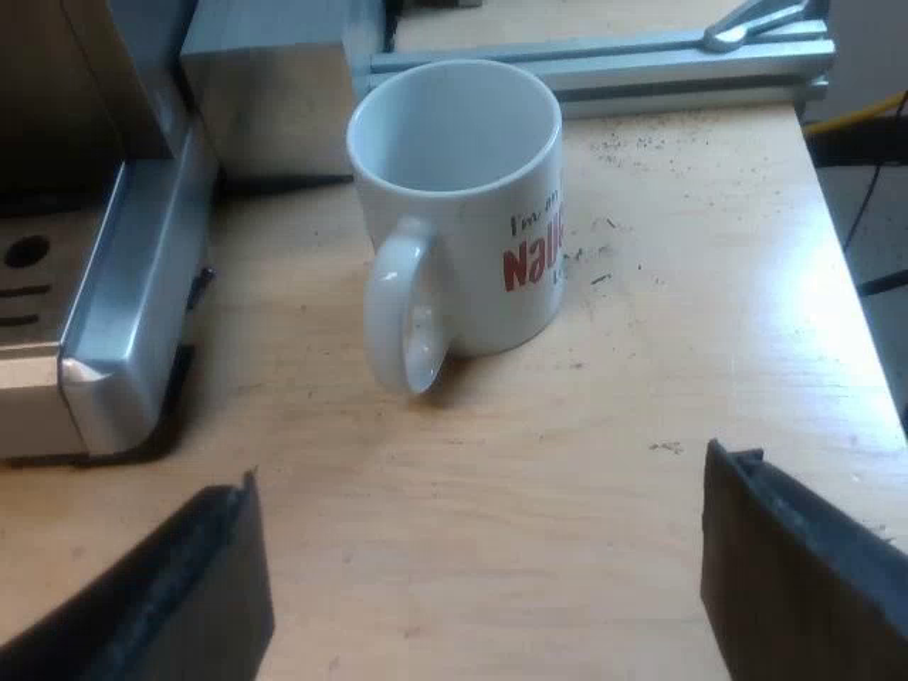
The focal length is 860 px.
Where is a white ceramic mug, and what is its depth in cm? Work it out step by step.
Position in the image: (456, 141)
Opposite edges: (448, 61), (474, 355)
Size in the image = √((474 − 448)² + (355 − 61)²) = 295 px
Physical size ≈ 12.4 cm
Distance from the camera = focal length × physical size / size in the image = 860 × 12.4 / 295 = 36.1 cm
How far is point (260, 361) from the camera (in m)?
0.400
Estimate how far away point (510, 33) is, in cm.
53.9
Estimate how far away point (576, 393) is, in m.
0.370
